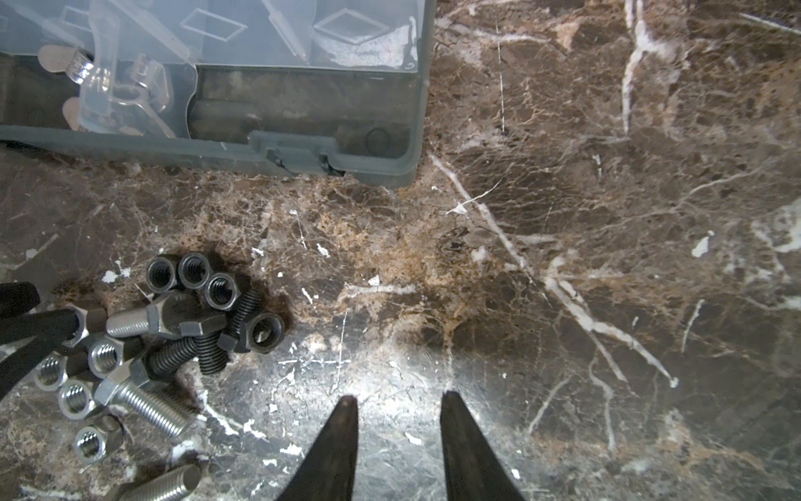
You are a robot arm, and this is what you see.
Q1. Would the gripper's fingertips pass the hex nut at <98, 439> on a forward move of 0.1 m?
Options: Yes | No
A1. Yes

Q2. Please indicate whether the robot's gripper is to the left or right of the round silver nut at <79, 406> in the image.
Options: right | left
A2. right

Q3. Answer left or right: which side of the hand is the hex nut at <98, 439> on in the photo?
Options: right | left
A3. left

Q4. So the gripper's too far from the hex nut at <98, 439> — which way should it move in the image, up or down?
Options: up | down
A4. down

